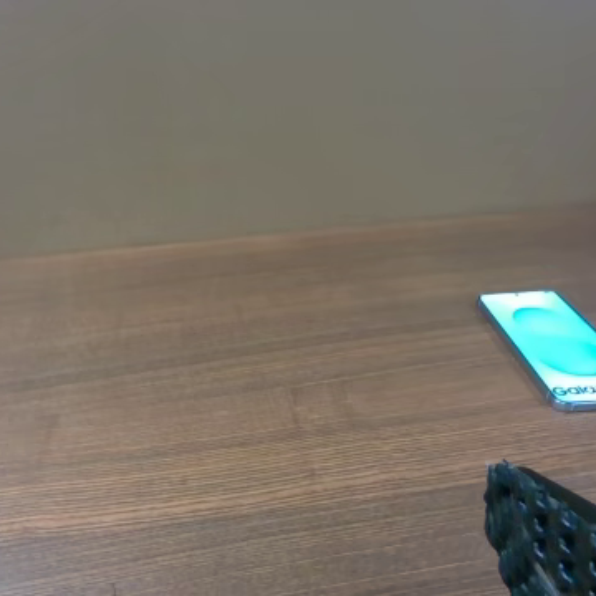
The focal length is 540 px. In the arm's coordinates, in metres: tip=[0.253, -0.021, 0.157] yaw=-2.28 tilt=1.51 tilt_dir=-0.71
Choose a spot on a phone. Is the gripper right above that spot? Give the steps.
Phone: at (586, 378)
Where the gripper would land: below the picture
Offset right in the picture ~ 0.224 m
Offset up in the picture ~ 0.227 m
Picture right, in the arm's axes = (cos(yaw), sin(yaw)) = (cos(-2.28), sin(-2.28)) = (-0.651, -0.759)
Picture up, in the arm's axes = (-sin(yaw), cos(yaw)) = (0.759, -0.651)
Move = offset right * picture right + offset up * picture up = 0.224 * (-0.651, -0.759) + 0.227 * (0.759, -0.651) = (0.026, -0.318) m
Goal = tip + move = (0.253, -0.021) + (0.026, -0.318) = (0.279, -0.339) m
Distance to move = sqrt(0.026**2 + (-0.318)**2) = 0.319 m
Lined up (within 0.02 m)? 0.319 >= 0.02, so no
